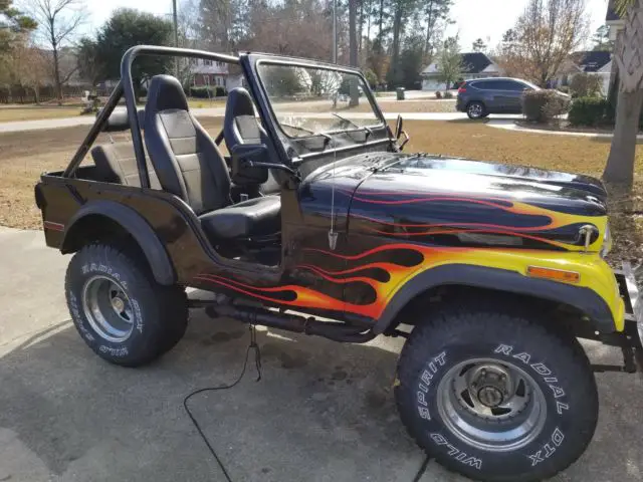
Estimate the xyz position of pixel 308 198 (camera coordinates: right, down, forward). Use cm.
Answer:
(-6, -21, 247)

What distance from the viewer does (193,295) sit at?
14.3ft

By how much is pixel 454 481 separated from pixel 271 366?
1353 mm

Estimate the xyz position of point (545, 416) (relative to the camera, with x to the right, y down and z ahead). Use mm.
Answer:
(934, 732, 2145)

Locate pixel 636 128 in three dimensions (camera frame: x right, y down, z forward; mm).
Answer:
(4274, -1534, 6969)

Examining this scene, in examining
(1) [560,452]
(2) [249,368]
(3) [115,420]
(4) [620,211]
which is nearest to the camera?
(1) [560,452]

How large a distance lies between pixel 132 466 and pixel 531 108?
17247mm

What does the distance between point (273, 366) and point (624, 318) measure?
77.6 inches

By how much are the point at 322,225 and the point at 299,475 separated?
115cm

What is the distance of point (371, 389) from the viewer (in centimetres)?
300

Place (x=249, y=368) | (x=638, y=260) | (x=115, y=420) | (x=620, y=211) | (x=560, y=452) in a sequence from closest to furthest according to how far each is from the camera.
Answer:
(x=560, y=452)
(x=115, y=420)
(x=249, y=368)
(x=638, y=260)
(x=620, y=211)

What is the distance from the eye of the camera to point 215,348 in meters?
3.48

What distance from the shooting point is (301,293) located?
2584 mm

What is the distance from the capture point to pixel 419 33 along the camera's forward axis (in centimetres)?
6000

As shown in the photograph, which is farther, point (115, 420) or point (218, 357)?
point (218, 357)

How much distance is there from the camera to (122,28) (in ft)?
118

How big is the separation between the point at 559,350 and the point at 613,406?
1.06 meters

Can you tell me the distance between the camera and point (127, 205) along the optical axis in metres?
2.99

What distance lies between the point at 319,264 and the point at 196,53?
1807 millimetres

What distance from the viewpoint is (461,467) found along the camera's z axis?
2264mm

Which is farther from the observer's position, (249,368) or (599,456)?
(249,368)

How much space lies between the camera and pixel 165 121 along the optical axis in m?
3.26

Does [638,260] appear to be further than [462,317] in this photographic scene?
Yes
